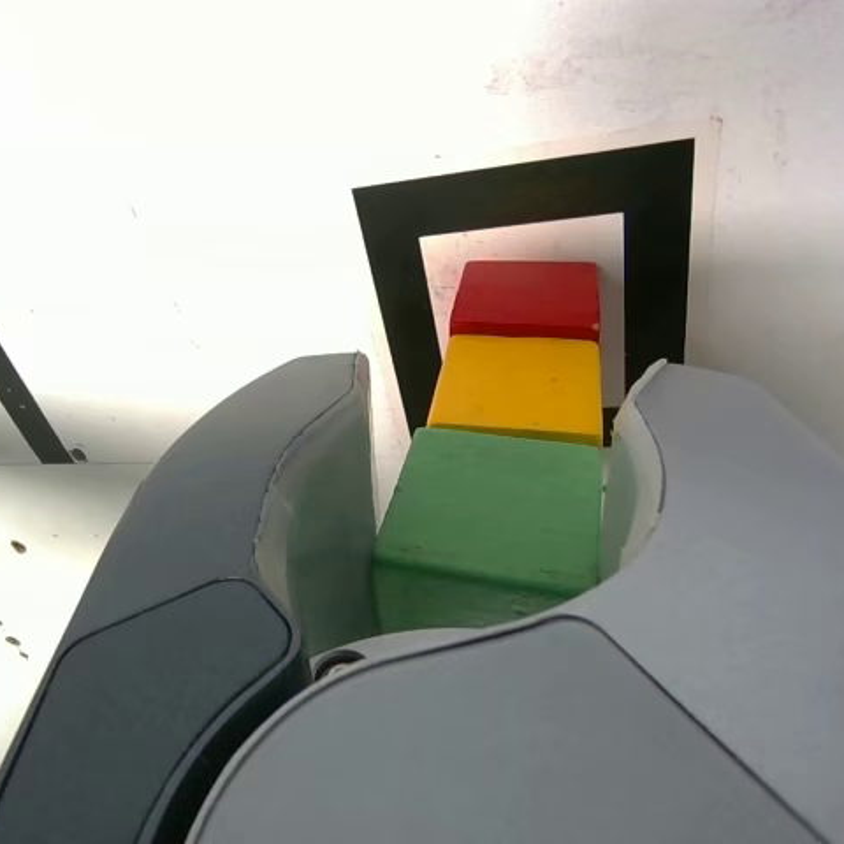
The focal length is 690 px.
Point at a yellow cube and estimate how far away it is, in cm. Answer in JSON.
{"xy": [502, 385], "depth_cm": 16.8}
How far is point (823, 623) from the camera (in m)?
0.06
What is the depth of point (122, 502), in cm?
33.9
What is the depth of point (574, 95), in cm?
18.2
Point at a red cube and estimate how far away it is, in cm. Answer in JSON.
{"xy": [505, 298], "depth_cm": 19.6}
